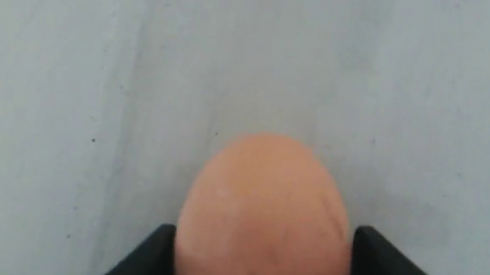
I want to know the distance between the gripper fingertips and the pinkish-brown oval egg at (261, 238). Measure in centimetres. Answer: 2.8 centimetres
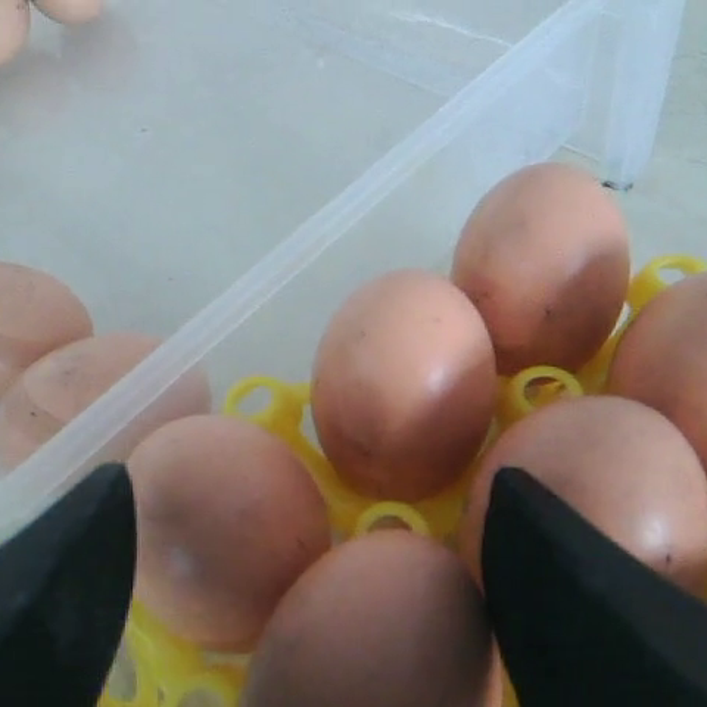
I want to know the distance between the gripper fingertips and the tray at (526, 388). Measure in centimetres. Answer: 6.7 centimetres
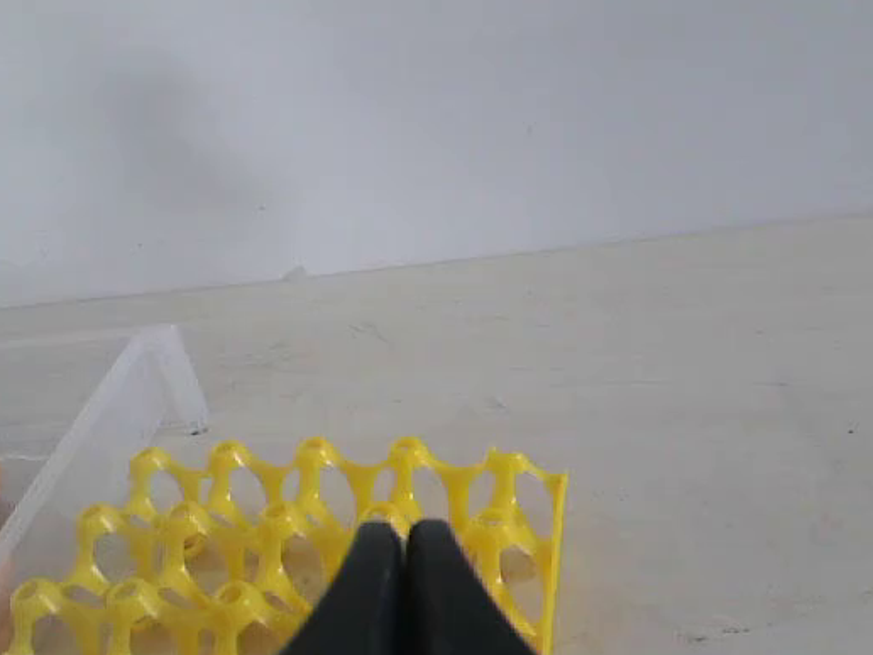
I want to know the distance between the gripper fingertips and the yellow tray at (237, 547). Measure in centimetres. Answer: 29.8 centimetres
